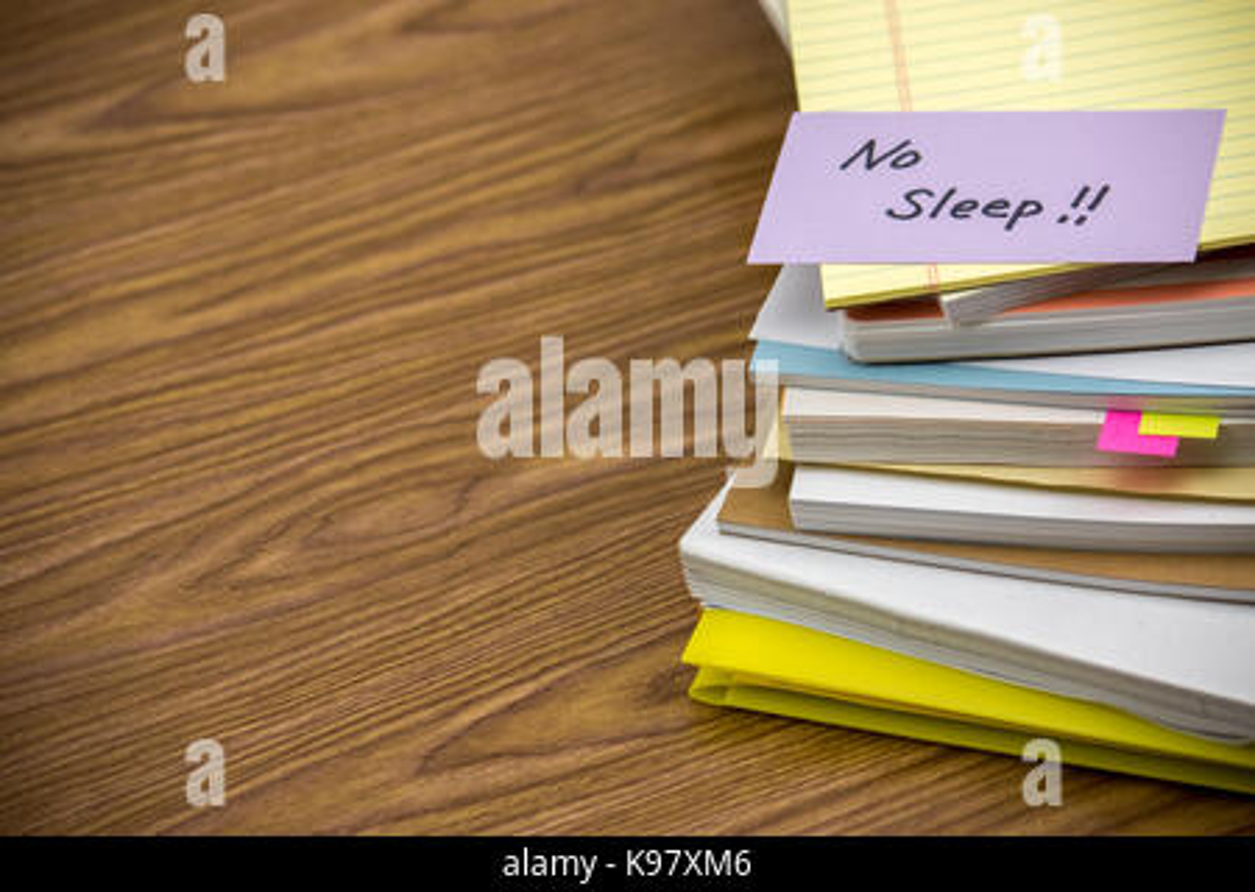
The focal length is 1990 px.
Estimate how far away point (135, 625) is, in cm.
58.1
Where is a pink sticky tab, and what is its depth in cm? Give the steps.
Location: (1130, 439)
Endpoints: (1103, 427), (1175, 450)
Span in the image = √((1175 − 1103)² + (450 − 427)²) = 76 px
Actual span ≈ 1.9 cm
Depth = focal length × actual span ÷ span in the image = 1990 × 1.9 ÷ 76 = 49.8 cm
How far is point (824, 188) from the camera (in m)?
0.536
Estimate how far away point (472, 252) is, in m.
0.687
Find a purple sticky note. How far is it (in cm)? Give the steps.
Location: (991, 188)
Endpoints: (768, 199), (1208, 182)
Span in the image = √((1208 − 768)² + (199 − 182)²) = 440 px
Actual span ≈ 11.5 cm
Depth = focal length × actual span ÷ span in the image = 1990 × 11.5 ÷ 440 = 52.0 cm
